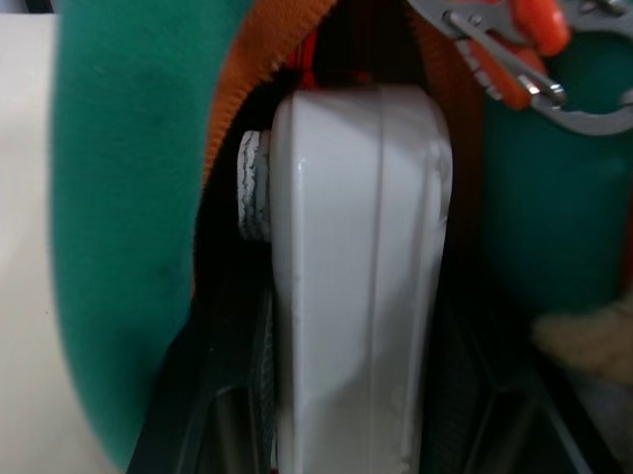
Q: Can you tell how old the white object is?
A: No, I can't tell its age from this photo.
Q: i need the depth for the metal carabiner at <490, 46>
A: 6.1 cm.
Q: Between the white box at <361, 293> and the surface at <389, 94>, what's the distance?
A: 3.1 cm.
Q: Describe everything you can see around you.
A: A glossy white object with rounded corners stands upright in the middle, with dark gripper parts on either side of it. Around it is green material with an orange-brown edge, and a pale surface shows on the left. At the top right there is a metal item with orange parts and a clip.
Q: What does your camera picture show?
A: It shows a close-up of a smooth white object between dark gripper parts, with green and orange-brown material around it and a metal and orange item at the top right.
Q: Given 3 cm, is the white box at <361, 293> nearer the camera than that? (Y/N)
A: N.
